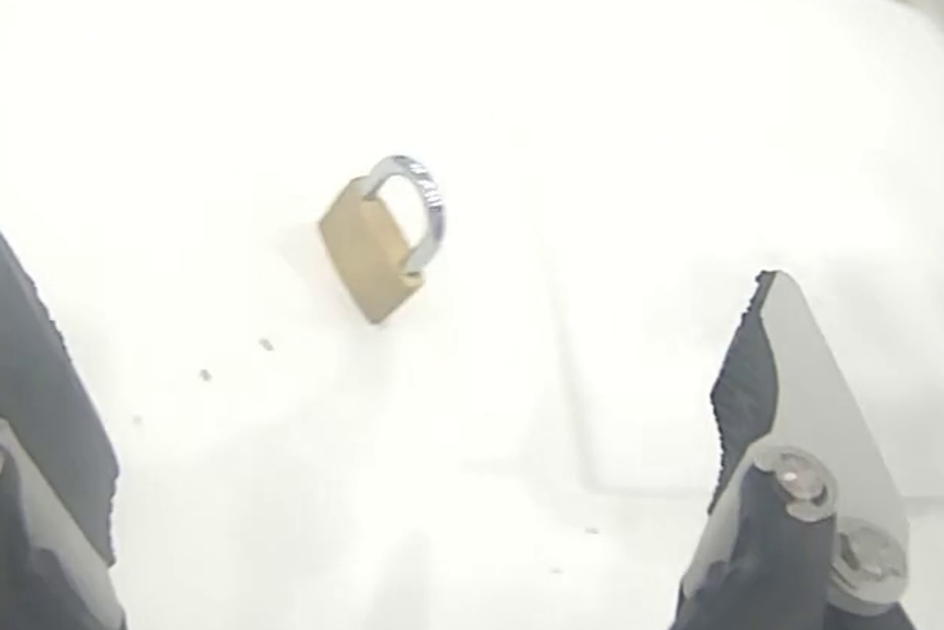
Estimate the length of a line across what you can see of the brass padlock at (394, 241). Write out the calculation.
Actual size ≈ 4.2 cm
Edge pixels: (354, 179), (421, 282)
Size in pixels = √((421 − 354)² + (282 − 179)²) = 123 px
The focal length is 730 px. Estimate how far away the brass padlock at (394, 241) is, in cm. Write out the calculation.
Depth = focal length × actual size / size in pixels = 730 × 4.2 / 123 = 24.9 cm
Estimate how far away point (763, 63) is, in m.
0.525
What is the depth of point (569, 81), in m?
0.404
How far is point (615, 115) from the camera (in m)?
0.406
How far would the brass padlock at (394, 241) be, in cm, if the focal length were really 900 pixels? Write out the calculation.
Depth = focal length × actual size / size in pixels = 900 × 4.2 / 123 = 30.7 cm
